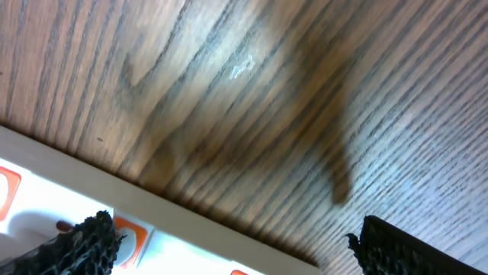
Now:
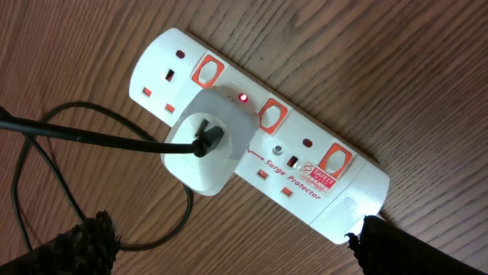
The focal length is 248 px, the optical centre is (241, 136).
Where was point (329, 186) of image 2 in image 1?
out of view
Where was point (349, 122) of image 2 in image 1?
[260, 216]
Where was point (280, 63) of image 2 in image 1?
[131, 142]
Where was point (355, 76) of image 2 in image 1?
[252, 151]
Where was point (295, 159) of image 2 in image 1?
out of view
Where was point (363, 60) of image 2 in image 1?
[258, 127]
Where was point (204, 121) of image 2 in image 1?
out of view
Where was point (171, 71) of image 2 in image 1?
out of view
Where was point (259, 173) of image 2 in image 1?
out of view
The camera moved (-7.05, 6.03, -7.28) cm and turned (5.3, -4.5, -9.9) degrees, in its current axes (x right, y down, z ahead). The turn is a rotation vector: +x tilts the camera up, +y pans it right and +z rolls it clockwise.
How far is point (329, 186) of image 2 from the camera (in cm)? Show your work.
Match in image 1: out of view, so can't triangulate
Estimated depth ≈ 17.3 cm
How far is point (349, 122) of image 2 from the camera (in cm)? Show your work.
Match in image 1: (260, 216)
Lens distortion: small
With the camera's turn undone = (260, 216) rotated by (-5.3, 4.5, 9.9) degrees = (264, 247)
Shift in y = 247 - 122 = 125 px
Pixels from centre = 247 - 136 = 111 px
Depth = (focal length * move down - pixels from centre * move ahead) / shift = (248 * 6.03 - 111 * (-7.28)) / 125 = (1495.44 - (-808.08)) / 125 = 2303.52 / 125 = 18.4 cm
